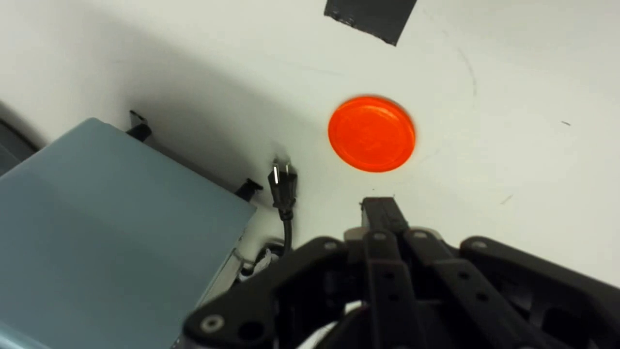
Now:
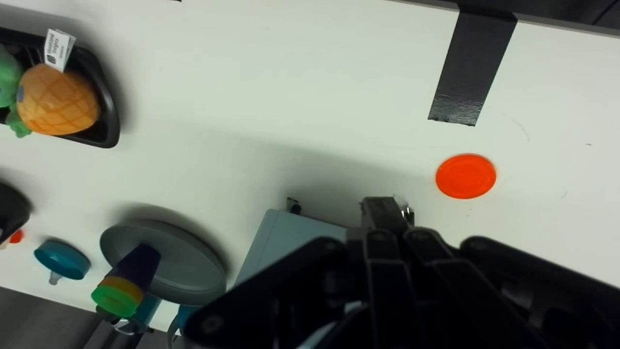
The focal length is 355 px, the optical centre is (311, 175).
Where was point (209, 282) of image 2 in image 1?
hidden
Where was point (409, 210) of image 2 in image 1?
[288, 170]
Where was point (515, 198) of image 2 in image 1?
[437, 187]
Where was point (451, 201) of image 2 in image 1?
[347, 170]
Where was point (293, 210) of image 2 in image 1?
[137, 131]
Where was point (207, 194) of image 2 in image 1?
[27, 79]
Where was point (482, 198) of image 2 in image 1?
[391, 176]
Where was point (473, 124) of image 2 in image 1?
[394, 41]
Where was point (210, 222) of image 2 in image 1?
[41, 126]
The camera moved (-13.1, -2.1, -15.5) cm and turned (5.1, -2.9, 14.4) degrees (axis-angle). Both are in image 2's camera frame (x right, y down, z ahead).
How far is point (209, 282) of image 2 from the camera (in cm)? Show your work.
In image 1: hidden, so can't triangulate
Depth by eye ≈ 69.3 cm
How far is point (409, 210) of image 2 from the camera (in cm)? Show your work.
In image 1: (288, 170)
Lens distortion: small
With the camera's turn undone = (288, 170) rotated by (-5.1, 2.9, -14.4) degrees = (309, 205)
Parallax in x = 309 - 409 = -100 px
Pixels from centre = 309 - 311 = -2 px
Depth = (focal length × move right - pixels from centre × move ahead) / parallax = (355 × (-13.1) - (-2) × (-15.5)) / (-100) = (-4650.5 - 31) / (-100) = -4681.5 / (-100) = 46.8 cm
